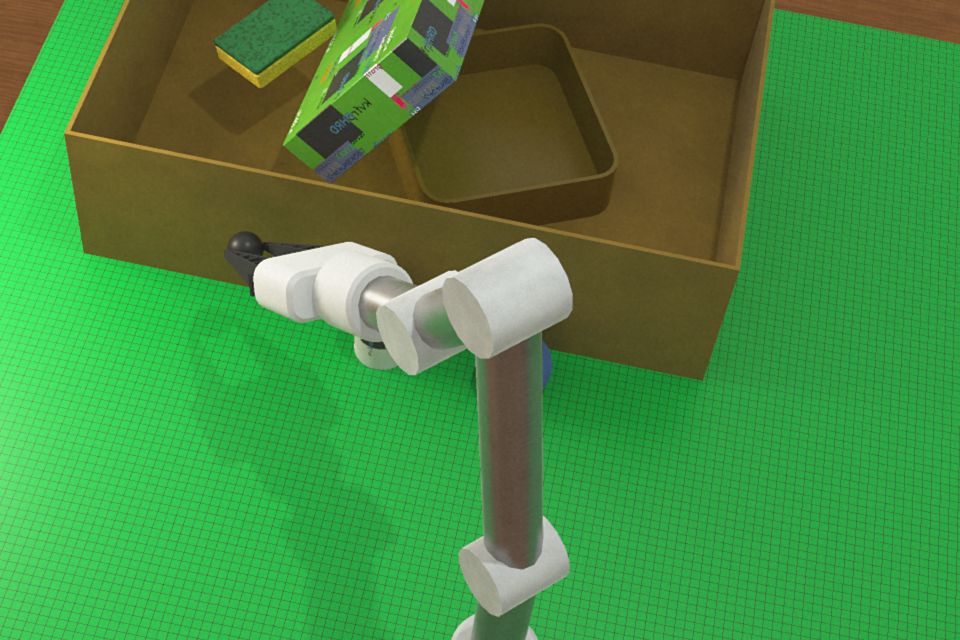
the bin at pixel <511, 134> depth from viewpoint	1.78 m
the sponge at pixel <275, 38> depth estimate	1.67 m
the point at <649, 338> depth	1.59 m
true distance the bin at pixel <511, 134> to the sponge at pixel <275, 38>	0.27 m
the point at <830, 92> z distance from camera	1.86 m
